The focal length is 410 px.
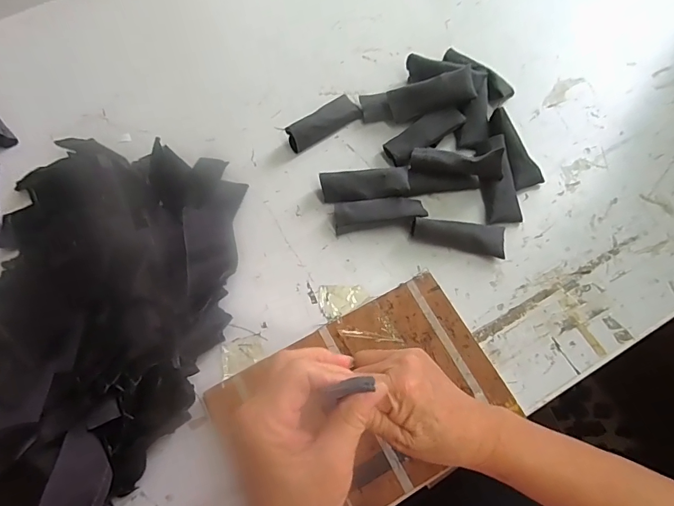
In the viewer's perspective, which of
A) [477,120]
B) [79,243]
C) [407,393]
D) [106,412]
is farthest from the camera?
[477,120]

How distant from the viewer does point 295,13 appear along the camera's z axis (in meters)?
0.669

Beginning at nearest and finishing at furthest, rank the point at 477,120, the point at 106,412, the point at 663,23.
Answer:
the point at 106,412, the point at 477,120, the point at 663,23

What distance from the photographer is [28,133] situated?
0.573m

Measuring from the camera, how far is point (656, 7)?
63.5 cm

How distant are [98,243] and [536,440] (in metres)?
0.429

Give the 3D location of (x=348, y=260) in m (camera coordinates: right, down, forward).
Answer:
(0.013, 0.011, 0.485)

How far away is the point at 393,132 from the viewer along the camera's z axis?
0.551 metres

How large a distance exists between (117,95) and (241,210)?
280mm

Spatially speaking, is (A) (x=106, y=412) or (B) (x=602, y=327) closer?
(A) (x=106, y=412)

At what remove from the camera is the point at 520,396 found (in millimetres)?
414

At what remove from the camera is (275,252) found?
1.617ft

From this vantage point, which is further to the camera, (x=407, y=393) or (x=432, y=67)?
(x=432, y=67)

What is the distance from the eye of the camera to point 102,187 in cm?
47.0

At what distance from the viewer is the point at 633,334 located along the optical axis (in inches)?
17.19

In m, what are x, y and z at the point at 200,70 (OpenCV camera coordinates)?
(-0.199, -0.265, 0.626)

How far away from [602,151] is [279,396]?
53.1 centimetres

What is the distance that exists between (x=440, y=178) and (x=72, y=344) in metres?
0.424

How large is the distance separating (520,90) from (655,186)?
208mm

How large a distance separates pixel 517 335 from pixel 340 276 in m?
0.204

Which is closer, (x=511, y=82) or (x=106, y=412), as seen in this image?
(x=106, y=412)

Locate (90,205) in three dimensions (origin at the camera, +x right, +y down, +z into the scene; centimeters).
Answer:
(-27.0, -5.1, 46.0)

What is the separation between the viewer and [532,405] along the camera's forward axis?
41.1 cm
